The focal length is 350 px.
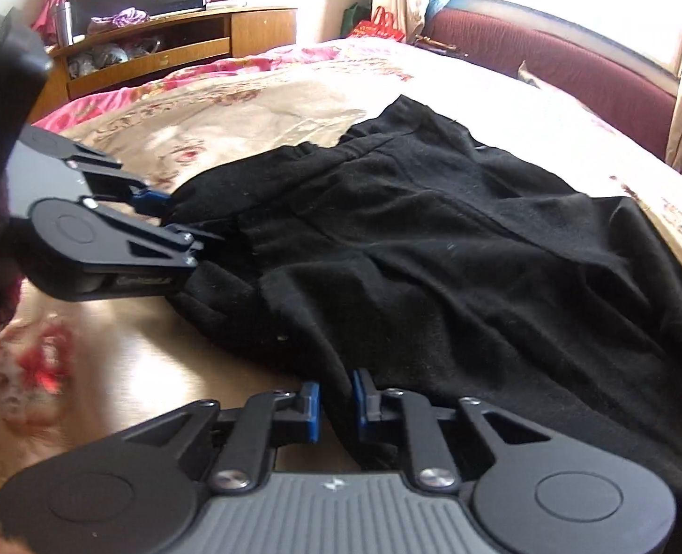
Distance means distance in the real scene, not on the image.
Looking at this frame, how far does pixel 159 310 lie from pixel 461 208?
18.2cm

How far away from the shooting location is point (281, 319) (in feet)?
0.45

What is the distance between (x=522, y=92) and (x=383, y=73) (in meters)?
0.48

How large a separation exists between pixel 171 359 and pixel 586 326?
22.1 cm

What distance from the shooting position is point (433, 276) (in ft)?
0.53

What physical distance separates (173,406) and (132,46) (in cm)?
129.2

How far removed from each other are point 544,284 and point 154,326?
0.701 ft

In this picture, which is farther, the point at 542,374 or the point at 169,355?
the point at 169,355

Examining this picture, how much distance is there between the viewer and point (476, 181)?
0.23 m

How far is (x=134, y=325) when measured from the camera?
16.9 centimetres

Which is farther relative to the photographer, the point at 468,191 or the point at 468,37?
the point at 468,37

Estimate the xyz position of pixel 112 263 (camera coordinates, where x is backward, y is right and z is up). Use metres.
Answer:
(-0.095, -0.073, 0.005)

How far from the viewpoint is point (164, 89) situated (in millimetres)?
535

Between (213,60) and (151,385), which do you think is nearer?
(151,385)

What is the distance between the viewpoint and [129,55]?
2.753 feet

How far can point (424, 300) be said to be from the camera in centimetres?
15.4

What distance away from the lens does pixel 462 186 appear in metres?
0.22

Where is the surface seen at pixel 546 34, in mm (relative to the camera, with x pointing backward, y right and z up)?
(-1378, 1184, 1410)

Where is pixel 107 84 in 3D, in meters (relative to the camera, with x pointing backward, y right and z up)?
(-0.802, -0.735, 0.629)

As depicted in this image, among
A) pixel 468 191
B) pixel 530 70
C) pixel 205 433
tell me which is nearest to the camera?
pixel 205 433

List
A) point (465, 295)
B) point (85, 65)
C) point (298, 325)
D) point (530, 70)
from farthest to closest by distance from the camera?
point (530, 70) > point (85, 65) > point (465, 295) > point (298, 325)

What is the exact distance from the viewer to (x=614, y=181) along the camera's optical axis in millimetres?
420

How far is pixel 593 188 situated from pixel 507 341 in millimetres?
398
